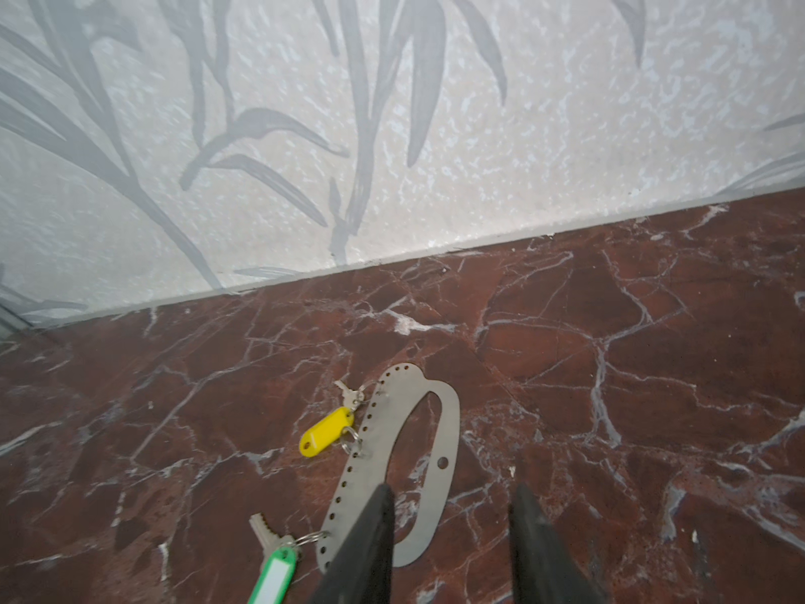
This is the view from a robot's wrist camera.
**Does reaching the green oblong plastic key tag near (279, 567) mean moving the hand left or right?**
left

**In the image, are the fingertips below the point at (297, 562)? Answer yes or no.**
no

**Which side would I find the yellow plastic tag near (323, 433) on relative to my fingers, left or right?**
left

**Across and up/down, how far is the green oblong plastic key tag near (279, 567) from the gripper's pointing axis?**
left 10.7 cm / down 15.5 cm

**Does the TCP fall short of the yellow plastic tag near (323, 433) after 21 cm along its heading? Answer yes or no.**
no

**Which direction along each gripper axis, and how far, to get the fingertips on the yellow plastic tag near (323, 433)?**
left 9.7 cm / down 12.4 cm / forward 14.2 cm

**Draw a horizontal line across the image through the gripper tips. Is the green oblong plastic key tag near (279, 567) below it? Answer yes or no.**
yes

